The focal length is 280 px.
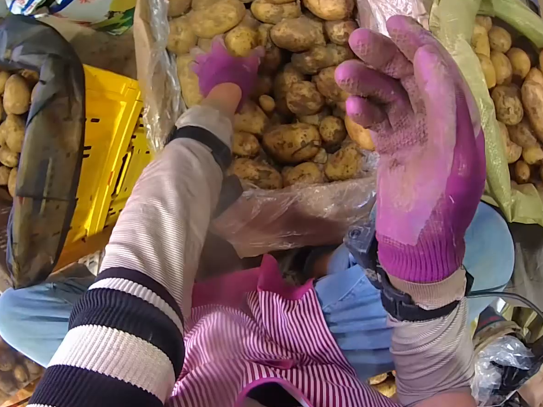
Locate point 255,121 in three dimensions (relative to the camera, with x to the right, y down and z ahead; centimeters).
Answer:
(-2.6, -15.3, 51.3)

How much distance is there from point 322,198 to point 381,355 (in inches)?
9.02

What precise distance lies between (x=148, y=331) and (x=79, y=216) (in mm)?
427

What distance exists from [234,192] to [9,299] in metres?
0.422

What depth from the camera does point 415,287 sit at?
6.85 inches

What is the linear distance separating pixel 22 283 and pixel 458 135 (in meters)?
0.567

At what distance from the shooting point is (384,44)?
129mm

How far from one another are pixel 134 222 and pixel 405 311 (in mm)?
227

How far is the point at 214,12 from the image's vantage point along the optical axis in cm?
39.0

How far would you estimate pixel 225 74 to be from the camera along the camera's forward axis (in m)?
0.390

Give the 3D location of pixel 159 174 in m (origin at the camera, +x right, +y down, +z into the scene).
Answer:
(-0.104, -0.028, 0.250)

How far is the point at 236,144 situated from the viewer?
49.5 centimetres

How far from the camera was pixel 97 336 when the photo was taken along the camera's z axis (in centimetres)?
14.3

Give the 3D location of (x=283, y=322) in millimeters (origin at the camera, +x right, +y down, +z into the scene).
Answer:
(21, 159, 359)

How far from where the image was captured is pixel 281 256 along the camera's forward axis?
63.8 cm

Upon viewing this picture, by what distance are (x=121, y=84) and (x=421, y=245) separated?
0.475m

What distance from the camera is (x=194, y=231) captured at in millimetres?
254

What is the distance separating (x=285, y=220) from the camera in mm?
438
